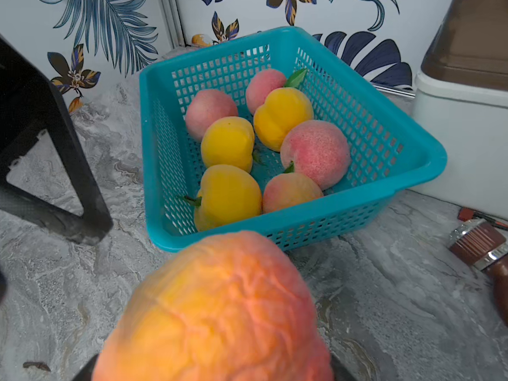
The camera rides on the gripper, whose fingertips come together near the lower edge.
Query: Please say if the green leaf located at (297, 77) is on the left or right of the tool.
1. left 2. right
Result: 2.
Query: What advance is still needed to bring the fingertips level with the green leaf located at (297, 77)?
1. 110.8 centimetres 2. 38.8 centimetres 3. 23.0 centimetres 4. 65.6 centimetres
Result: 2.
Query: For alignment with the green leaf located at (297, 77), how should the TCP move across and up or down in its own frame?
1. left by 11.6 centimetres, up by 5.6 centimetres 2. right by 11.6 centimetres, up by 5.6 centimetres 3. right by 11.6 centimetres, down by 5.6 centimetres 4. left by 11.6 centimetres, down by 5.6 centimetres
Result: 2.
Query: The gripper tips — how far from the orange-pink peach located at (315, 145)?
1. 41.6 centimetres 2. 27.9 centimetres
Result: 2.
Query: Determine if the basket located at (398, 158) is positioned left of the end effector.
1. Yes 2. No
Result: 2.
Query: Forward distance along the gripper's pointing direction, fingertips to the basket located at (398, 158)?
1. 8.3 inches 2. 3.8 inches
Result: 1.
